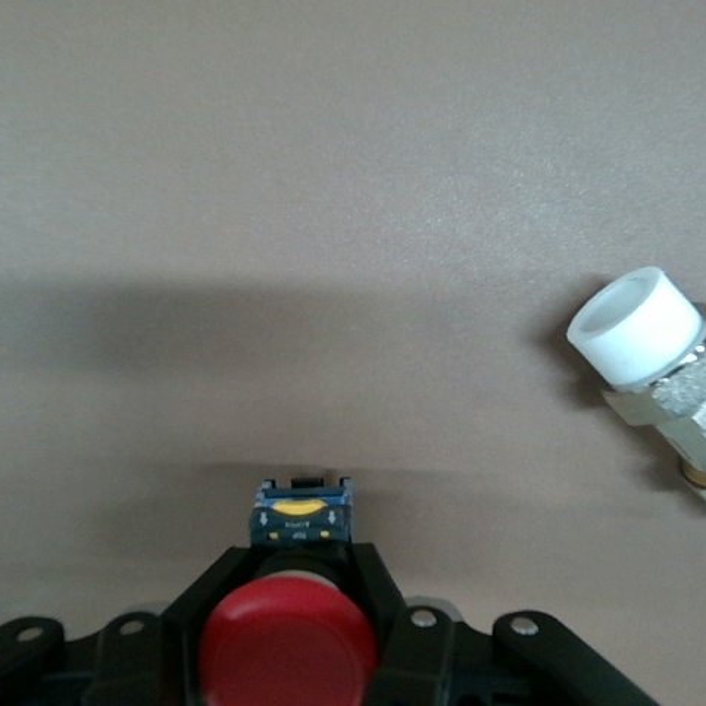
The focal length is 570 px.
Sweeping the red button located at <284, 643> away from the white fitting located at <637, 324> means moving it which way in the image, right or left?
left
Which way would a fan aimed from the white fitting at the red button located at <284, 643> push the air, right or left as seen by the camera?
left
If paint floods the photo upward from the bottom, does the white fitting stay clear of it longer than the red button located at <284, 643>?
yes
